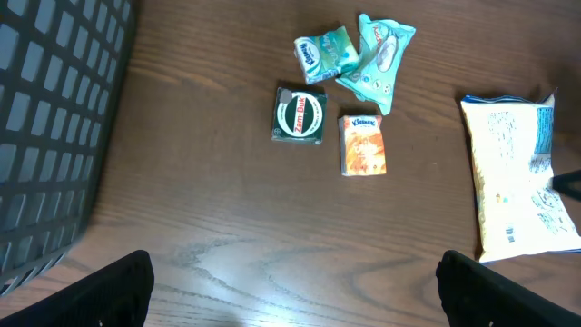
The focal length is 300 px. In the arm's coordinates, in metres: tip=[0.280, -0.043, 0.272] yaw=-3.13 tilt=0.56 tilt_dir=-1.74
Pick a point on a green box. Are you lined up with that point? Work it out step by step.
Green box: pixel (301, 104)
Where the gripper would land: (266, 211)
Gap right in the picture ≈ 0.040 m
Gap up in the picture ≈ 0.131 m
Picture right, in the arm's axes = (cos(yaw), sin(yaw)) = (cos(-3.13), sin(-3.13)) = (-1.000, -0.012)
Picture up, in the arm's axes = (-sin(yaw), cos(yaw)) = (0.012, -1.000)
Move = gap right × picture right + gap up × picture up = 0.040 × (-1.000, -0.012) + 0.131 × (0.012, -1.000) = (-0.038, -0.131) m
Target = tip + move = (0.280, -0.043) + (-0.038, -0.131) = (0.242, -0.174) m
Length of the move = √((-0.038)² + (-0.131)²) = 0.136 m
Lined up (within 0.02 m)? 0.136 ≥ 0.02, so no
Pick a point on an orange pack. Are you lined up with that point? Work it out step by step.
Orange pack: pixel (361, 140)
Where the gripper would land: (266, 211)
Gap right in the picture ≈ 0.111 m
Gap up in the picture ≈ 0.087 m
Picture right, in the arm's axes = (cos(yaw), sin(yaw)) = (cos(-3.13), sin(-3.13)) = (-1.000, -0.012)
Picture up, in the arm's axes = (-sin(yaw), cos(yaw)) = (0.012, -1.000)
Move = gap right × picture right + gap up × picture up = 0.111 × (-1.000, -0.012) + 0.087 × (0.012, -1.000) = (-0.110, -0.088) m
Target = tip + move = (0.280, -0.043) + (-0.110, -0.088) = (0.170, -0.131) m
Length of the move = √((-0.110)² + (-0.088)²) = 0.141 m
Lined up (within 0.02 m)? 0.141 ≥ 0.02, so no
